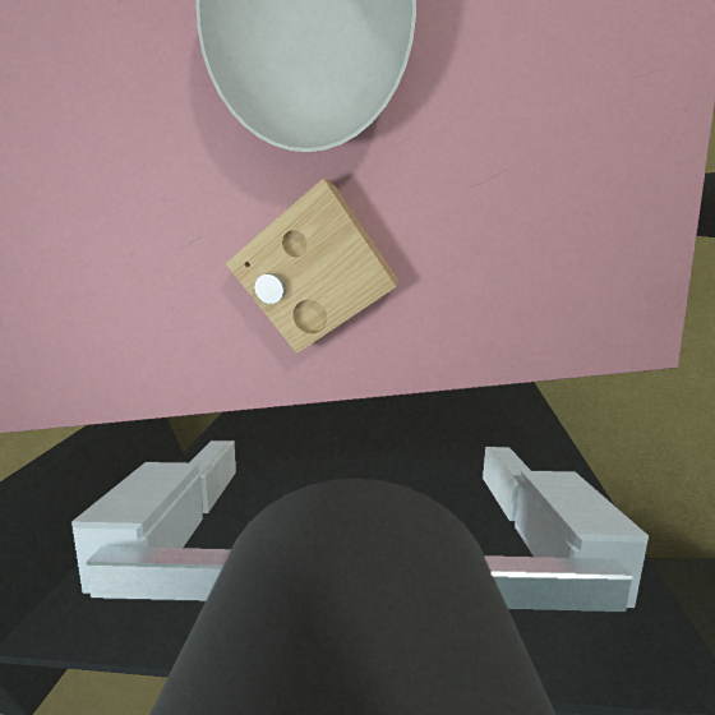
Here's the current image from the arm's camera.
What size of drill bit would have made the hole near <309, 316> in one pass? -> 4.1cm
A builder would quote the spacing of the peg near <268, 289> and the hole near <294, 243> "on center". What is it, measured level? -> 5.5cm
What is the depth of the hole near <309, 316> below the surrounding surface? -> 1.2cm
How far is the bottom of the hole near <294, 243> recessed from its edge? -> 1.1cm
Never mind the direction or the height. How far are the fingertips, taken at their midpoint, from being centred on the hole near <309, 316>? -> 10.1cm
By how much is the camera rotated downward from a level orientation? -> 65 deg
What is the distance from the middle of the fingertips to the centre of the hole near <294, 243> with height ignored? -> 12.5cm
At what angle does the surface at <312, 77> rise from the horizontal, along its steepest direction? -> 0 deg
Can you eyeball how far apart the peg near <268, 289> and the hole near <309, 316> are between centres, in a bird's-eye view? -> 5.3cm
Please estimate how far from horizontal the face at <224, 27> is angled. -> 57 deg
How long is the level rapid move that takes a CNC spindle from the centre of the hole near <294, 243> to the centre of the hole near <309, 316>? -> 8.1cm
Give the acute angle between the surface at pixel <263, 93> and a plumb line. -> 48 deg
